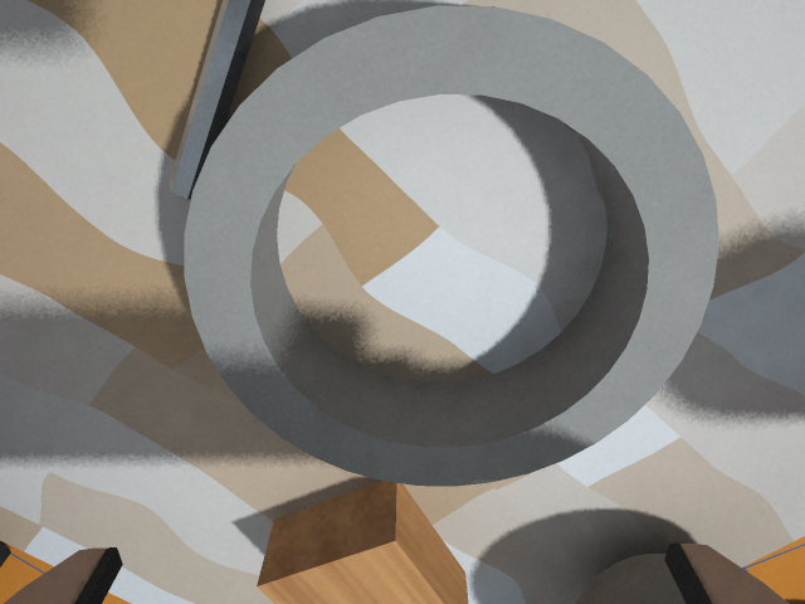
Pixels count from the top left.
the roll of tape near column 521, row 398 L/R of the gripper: Right.
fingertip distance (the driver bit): 0.10 m.
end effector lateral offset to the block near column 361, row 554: Left 0.01 m.
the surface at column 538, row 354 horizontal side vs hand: Right.
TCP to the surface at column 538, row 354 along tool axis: 0.04 m.
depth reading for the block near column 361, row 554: 0.14 m.
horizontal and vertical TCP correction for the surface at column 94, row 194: Left 0.07 m, then up 0.06 m.
